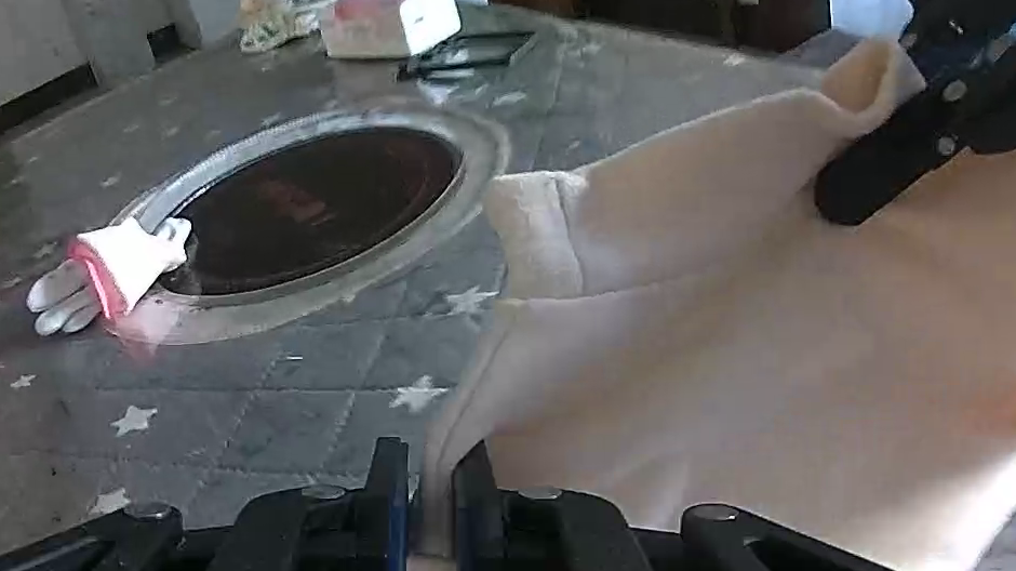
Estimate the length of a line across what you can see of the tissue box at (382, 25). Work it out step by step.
True size ≈ 14.3 cm
Opposite edges: (322, 36), (458, 12)
Size in pixels = √((458 - 322)² + (36 - 12)²) = 138 px
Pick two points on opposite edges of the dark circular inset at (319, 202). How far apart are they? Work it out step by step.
True size ≈ 20.6 cm
Opposite edges: (189, 254), (457, 148)
Size in pixels = √((457 - 189)² + (254 - 148)²) = 288 px
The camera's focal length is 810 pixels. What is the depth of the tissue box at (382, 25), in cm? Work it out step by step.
Depth = focal length · true size / size in pixels = 810 · 14.3 / 138 = 83.9 cm
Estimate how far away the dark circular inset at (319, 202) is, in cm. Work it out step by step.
Depth = focal length · true size / size in pixels = 810 · 20.6 / 288 = 57.9 cm
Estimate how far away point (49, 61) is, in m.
4.005
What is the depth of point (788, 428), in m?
0.176
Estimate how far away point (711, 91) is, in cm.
55.6
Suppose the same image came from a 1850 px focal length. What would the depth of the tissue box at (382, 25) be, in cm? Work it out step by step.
Depth = focal length · true size / size in pixels = 1850 · 14.3 / 138 = 191.7 cm
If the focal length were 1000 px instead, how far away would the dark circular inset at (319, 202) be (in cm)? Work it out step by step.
Depth = focal length · true size / size in pixels = 1000 · 20.6 / 288 = 71.5 cm
